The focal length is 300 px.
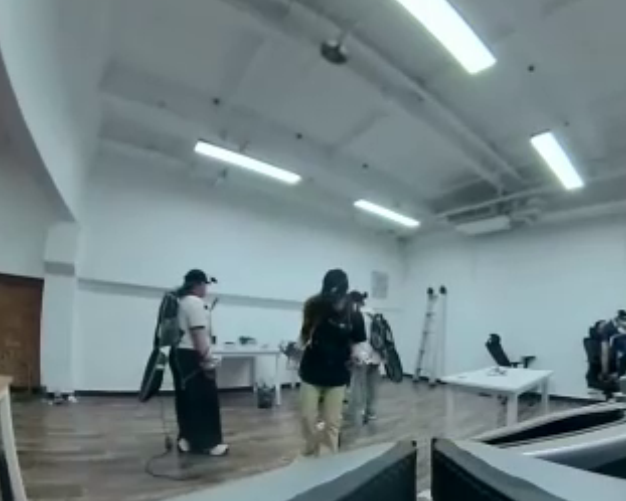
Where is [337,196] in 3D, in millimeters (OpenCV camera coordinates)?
(402, -964, 5475)

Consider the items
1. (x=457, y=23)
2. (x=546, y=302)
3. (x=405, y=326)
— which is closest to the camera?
(x=457, y=23)

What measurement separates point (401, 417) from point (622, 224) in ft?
13.75

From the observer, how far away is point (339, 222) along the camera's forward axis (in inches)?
236.57

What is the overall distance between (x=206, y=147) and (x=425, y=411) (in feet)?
13.64

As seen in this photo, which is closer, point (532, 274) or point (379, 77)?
point (379, 77)

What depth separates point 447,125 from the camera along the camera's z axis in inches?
130.84

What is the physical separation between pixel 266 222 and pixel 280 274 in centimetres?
89.9

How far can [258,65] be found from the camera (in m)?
3.05

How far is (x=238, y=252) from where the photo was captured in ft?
16.52

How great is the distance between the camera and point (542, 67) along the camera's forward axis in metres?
2.25

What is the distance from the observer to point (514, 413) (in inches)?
59.28

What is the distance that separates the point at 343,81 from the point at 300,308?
3.67 metres

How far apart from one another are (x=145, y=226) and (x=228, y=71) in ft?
7.91

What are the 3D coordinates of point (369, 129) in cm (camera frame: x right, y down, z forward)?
(63.7, -152.5, 372.9)

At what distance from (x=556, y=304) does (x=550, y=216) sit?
1.39m

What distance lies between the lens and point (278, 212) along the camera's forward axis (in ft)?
17.86

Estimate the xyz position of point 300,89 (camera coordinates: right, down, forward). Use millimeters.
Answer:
(-205, -1752, 3307)

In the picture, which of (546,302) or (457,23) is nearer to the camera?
(457,23)

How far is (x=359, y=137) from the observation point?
154.19 inches

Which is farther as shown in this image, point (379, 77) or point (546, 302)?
point (546, 302)

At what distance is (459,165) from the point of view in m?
4.07

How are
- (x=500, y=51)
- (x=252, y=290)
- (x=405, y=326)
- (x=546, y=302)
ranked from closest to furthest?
(x=500, y=51) < (x=546, y=302) < (x=252, y=290) < (x=405, y=326)
